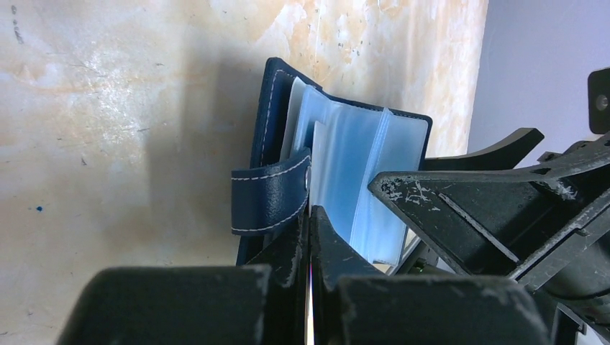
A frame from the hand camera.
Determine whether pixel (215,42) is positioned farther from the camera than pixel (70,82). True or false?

true

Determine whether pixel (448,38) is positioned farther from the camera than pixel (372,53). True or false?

true

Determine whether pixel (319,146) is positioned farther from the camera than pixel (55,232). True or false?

true

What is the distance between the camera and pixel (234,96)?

5.1 inches

